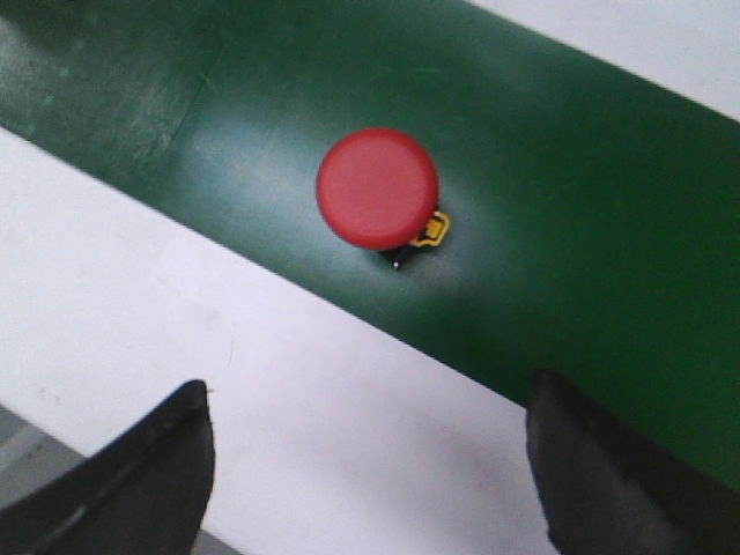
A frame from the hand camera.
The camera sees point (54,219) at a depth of 33 centimeters.
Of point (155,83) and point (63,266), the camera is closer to point (155,83).
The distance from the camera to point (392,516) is 31 centimeters.
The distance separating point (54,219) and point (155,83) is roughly 12 centimeters.
